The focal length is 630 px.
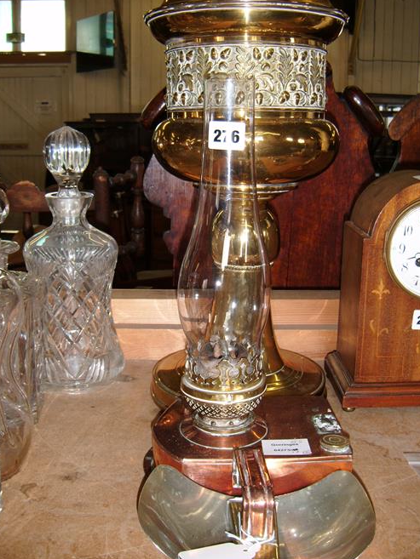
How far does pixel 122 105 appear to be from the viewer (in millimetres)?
6923

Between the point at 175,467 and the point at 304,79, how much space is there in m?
0.44

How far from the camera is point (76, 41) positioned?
6.87 meters

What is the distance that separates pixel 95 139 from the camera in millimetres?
5480

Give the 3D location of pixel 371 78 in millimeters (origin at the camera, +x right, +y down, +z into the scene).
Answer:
(1690, -2110, 6579)

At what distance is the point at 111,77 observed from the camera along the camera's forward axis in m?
6.89

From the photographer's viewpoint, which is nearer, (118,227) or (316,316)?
(316,316)

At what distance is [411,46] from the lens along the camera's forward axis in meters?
6.57

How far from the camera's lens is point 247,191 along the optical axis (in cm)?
65

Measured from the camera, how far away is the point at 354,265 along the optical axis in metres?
0.82

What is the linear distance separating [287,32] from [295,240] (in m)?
1.08

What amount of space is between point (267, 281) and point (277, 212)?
3.56 ft

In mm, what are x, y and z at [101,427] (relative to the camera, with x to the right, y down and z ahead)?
(-133, 182, 779)

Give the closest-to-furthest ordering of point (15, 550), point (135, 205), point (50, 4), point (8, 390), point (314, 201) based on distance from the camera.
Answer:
point (15, 550)
point (8, 390)
point (314, 201)
point (135, 205)
point (50, 4)

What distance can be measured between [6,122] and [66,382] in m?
7.02

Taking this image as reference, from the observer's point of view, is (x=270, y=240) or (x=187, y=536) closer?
(x=187, y=536)

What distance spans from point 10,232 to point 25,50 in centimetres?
522

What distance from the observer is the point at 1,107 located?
721 centimetres

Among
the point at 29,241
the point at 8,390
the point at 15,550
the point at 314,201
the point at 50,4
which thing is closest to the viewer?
the point at 15,550

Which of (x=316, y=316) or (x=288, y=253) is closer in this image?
(x=316, y=316)

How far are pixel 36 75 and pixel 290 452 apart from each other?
726cm

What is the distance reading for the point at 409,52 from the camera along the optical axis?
659 cm

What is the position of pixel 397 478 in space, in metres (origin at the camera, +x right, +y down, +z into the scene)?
(0.20, 0.21, 0.67)
